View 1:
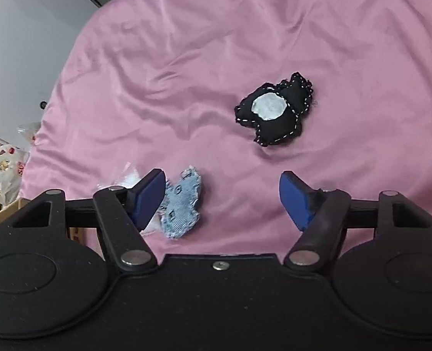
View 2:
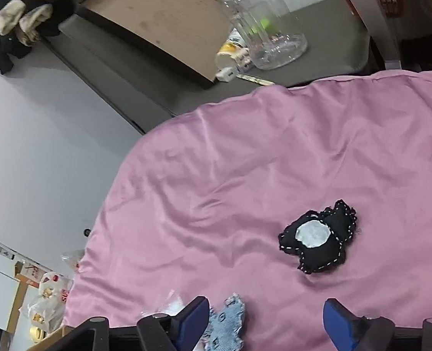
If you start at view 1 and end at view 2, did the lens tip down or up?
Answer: Up
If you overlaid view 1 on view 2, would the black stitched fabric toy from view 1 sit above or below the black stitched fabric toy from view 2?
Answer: Above
